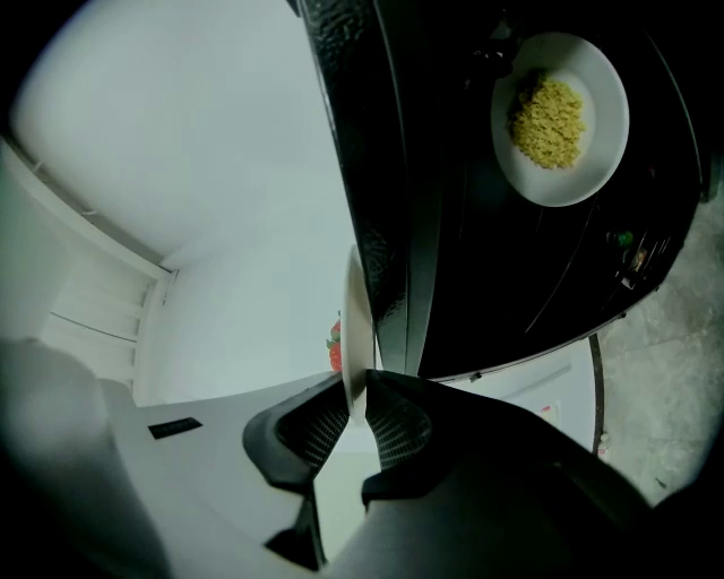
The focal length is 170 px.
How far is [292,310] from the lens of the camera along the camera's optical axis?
672 millimetres

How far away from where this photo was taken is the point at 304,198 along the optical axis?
0.725 m

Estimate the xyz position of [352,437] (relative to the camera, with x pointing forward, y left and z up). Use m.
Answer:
(0.480, 0.032, -0.518)

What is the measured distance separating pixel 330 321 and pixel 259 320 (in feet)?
1.130

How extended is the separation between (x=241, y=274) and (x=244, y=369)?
480 mm

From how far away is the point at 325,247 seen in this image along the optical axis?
73.7 cm

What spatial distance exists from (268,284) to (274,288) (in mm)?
46

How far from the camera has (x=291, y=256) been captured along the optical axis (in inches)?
29.91

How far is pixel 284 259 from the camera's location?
76.2 centimetres

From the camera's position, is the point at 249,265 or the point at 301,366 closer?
the point at 301,366

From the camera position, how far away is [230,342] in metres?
0.686

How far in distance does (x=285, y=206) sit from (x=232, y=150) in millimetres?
344

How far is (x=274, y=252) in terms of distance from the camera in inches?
31.14

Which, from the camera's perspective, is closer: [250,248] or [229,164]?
[229,164]

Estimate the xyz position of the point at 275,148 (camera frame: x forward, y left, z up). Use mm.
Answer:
(503, 328, 529)

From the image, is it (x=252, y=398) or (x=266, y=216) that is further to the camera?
(x=266, y=216)

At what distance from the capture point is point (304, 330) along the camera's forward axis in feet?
2.086

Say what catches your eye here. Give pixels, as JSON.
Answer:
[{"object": "black fridge", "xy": [509, 260]}]
